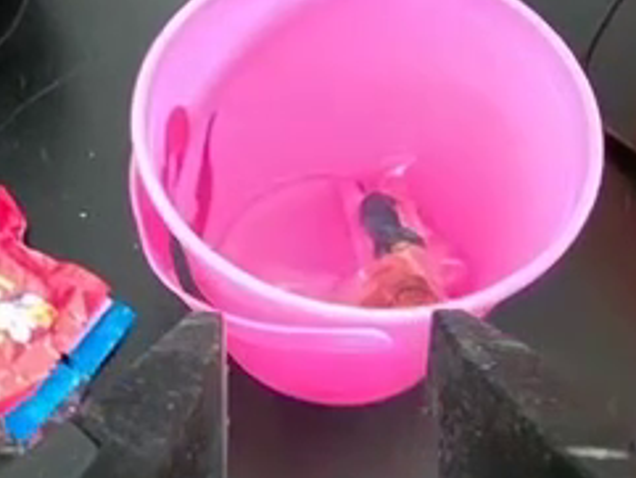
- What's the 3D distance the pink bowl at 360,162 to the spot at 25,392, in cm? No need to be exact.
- It comes to 17 centimeters.
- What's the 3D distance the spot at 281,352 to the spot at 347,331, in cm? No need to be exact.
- It comes to 5 centimeters.
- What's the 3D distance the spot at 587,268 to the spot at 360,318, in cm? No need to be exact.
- It comes to 18 centimeters.
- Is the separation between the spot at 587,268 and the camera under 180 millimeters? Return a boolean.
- False
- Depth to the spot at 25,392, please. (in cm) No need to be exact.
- Somewhere near 31 centimeters.
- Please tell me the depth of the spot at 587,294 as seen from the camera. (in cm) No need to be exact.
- Approximately 37 centimeters.
